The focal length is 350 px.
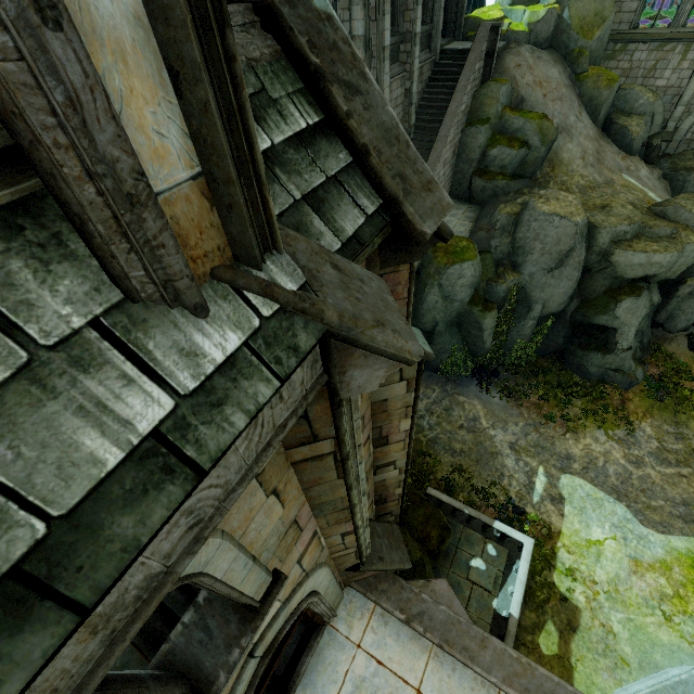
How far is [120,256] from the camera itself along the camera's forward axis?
1.22 metres

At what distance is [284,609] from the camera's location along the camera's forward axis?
424 cm

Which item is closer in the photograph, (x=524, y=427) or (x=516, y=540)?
(x=516, y=540)

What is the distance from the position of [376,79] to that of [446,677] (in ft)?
59.7

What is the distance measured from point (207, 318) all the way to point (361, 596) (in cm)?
841

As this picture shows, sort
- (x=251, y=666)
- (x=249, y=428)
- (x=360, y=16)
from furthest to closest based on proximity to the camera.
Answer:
(x=360, y=16) → (x=251, y=666) → (x=249, y=428)

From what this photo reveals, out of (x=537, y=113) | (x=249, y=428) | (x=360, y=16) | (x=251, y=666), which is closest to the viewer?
(x=249, y=428)

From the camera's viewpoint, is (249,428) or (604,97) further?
(604,97)

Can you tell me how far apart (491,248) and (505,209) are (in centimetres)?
187

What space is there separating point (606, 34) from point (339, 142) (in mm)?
26025

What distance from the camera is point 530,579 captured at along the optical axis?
1225 cm

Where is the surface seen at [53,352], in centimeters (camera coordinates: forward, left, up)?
(116, 98, -2)

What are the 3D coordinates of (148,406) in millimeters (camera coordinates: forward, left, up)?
(1302, 746, -222)

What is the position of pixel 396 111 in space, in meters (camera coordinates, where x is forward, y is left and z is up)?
(16.25, -2.31, 11.04)

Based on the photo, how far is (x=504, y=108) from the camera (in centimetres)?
1770

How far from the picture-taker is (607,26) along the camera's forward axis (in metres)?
18.7

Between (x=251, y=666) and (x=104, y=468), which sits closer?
(x=104, y=468)

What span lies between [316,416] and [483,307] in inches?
606

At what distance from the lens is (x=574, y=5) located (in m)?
18.1

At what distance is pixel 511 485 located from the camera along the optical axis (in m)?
14.8

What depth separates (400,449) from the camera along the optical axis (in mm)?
7973

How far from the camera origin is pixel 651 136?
20.8 meters

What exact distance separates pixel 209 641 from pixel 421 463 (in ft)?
43.2
